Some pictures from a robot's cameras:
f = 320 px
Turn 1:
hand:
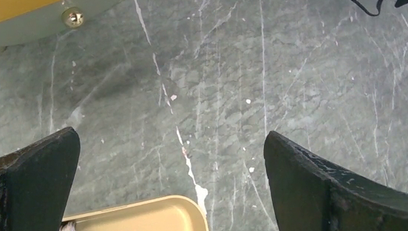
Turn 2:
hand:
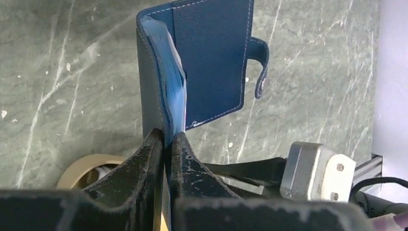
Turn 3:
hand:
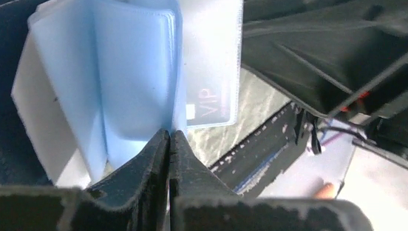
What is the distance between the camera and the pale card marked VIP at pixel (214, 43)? About 14.8 cm.
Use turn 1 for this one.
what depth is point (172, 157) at 39.3 cm, roughly.
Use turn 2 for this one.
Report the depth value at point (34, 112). It's 27.0 cm away.
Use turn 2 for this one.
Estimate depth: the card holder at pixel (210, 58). About 21.3 cm from the camera.
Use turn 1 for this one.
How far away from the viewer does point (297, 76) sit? The depth is 51.0 cm.
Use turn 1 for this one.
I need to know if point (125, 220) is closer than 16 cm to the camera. no
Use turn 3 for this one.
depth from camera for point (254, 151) Around 36.1 cm.
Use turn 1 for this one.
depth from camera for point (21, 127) 32.9 cm or so.
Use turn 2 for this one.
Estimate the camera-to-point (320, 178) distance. It's about 21.7 cm away.
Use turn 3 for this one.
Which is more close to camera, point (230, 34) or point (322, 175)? Should be point (230, 34).
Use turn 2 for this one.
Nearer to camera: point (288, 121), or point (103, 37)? The closer one is point (103, 37).
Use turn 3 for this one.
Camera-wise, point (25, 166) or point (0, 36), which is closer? Point (0, 36) is closer.
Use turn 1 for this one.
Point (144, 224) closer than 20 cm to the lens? no
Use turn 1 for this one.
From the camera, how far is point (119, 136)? It's about 37.1 cm away.
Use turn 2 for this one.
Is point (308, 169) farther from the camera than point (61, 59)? no
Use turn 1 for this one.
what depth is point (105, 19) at Looks like 39.5 cm.
